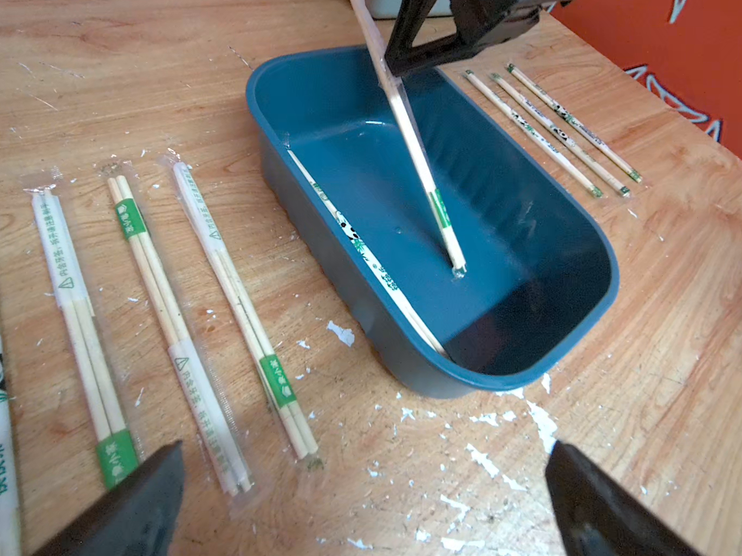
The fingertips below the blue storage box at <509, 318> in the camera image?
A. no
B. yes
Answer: B
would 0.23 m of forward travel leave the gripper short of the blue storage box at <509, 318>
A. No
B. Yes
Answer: A
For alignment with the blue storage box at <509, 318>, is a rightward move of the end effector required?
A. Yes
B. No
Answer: A
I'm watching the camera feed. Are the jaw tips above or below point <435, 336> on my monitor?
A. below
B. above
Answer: A
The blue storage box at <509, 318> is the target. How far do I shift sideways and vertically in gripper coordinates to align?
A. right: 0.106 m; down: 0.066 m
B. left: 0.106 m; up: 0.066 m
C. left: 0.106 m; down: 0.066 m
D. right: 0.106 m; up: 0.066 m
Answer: A
